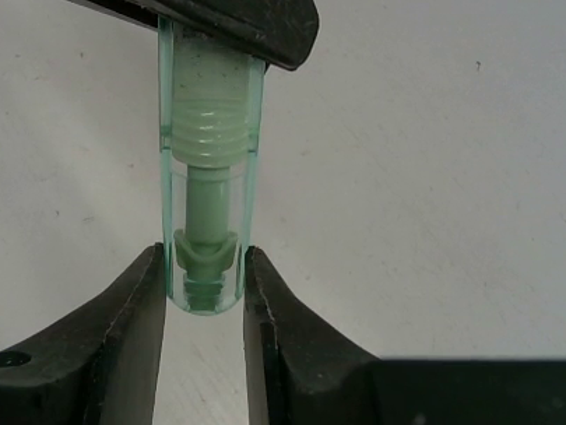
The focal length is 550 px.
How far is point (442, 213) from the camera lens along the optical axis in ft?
1.27

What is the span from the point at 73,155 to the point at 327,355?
0.978 ft

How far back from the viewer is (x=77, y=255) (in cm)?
31.2

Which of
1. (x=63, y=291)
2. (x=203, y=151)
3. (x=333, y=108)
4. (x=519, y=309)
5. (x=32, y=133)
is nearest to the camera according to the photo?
(x=203, y=151)

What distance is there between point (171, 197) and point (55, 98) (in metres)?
0.25

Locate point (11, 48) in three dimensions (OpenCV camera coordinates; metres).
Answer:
(-0.187, -0.114, 0.358)

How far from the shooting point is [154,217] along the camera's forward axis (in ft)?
1.10

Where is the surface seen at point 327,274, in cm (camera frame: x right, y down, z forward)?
(2.7, 3.9, 34.7)

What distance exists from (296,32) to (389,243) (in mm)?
261

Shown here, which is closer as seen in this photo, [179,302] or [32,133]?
[179,302]

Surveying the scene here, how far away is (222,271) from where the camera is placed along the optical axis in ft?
0.47

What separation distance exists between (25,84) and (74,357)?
32.7cm

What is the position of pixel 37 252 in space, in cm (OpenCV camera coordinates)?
(-14.3, 2.3, 30.7)

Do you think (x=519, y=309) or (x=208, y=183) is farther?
(x=519, y=309)

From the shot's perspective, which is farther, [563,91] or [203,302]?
[563,91]

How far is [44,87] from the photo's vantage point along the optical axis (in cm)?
35.2

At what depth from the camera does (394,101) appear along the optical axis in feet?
1.38

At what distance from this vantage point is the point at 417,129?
413 mm

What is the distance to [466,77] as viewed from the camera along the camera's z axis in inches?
17.61

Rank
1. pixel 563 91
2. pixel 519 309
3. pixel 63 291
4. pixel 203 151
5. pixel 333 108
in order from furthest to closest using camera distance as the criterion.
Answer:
pixel 563 91 → pixel 333 108 → pixel 519 309 → pixel 63 291 → pixel 203 151

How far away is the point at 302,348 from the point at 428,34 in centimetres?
42.6

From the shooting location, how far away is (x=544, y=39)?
48.8cm

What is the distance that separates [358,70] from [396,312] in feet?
0.61
